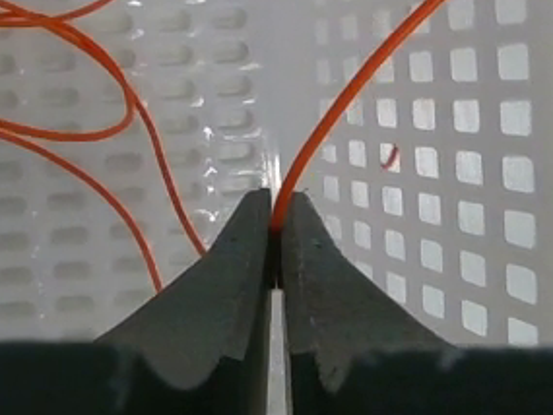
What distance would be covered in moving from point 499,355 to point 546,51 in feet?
0.355

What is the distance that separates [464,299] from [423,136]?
0.118ft

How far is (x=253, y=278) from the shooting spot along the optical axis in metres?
0.102

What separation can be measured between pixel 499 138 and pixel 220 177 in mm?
93

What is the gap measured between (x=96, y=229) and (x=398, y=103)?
91 mm

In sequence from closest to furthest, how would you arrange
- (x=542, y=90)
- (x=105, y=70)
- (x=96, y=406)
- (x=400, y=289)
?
(x=96, y=406)
(x=542, y=90)
(x=400, y=289)
(x=105, y=70)

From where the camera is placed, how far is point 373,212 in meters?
0.192

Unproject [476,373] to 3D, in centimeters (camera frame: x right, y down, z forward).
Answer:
(0.9, 0.7, 3.4)

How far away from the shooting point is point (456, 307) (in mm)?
166

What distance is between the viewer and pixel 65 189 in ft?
0.684

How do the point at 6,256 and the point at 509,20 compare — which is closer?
the point at 509,20

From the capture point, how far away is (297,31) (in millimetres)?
212

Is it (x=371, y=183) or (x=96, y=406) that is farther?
(x=371, y=183)

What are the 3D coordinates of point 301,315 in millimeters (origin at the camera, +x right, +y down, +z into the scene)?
(3, 12, 89)

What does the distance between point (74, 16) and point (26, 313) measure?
0.082m

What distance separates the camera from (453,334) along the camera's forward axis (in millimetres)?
168

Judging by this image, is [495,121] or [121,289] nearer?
[495,121]

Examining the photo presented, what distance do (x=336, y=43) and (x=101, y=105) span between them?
66mm

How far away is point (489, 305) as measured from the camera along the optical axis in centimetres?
15.5

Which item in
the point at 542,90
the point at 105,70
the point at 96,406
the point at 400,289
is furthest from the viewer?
the point at 105,70

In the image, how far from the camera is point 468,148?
154 mm

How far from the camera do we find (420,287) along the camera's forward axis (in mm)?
177

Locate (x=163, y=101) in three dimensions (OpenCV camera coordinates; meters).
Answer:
(-0.031, -0.029, 0.210)
